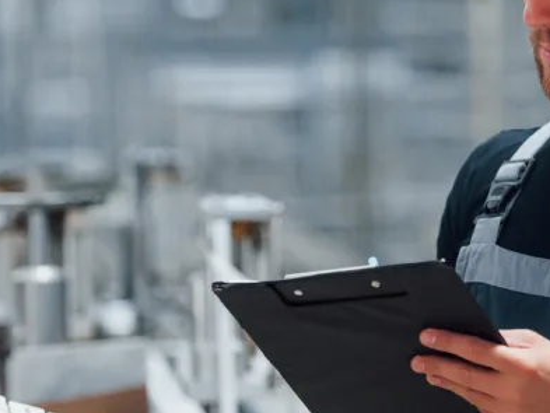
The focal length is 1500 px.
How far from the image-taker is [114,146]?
21.8 feet

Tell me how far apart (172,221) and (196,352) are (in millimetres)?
1679

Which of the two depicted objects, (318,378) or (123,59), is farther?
(123,59)

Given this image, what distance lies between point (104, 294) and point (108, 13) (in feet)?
4.02

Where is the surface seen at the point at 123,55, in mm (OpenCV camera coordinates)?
(-656, -660, 6592)

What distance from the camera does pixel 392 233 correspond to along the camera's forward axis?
6.63m

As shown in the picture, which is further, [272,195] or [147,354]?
[272,195]

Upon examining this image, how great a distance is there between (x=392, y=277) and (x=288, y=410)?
2.77m

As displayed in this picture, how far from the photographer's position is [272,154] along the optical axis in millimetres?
6591

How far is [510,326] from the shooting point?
149 cm

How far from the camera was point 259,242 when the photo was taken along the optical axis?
12.2ft

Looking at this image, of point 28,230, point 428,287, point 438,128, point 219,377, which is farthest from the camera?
point 438,128

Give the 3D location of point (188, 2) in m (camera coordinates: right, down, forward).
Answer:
(-0.37, -0.89, 6.53)

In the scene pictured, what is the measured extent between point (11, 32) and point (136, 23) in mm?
539

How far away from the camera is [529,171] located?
1.56 metres

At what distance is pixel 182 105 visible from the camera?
662 centimetres

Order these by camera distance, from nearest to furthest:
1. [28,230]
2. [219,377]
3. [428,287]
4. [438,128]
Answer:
[428,287] → [219,377] → [28,230] → [438,128]

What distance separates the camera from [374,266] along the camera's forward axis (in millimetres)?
1205

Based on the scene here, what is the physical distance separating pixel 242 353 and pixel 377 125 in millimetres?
2686

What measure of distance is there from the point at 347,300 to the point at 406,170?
532cm

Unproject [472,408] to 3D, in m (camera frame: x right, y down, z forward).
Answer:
(0.19, 0.19, 1.40)

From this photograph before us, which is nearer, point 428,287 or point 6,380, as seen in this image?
point 428,287

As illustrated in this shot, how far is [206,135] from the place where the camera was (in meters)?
6.62
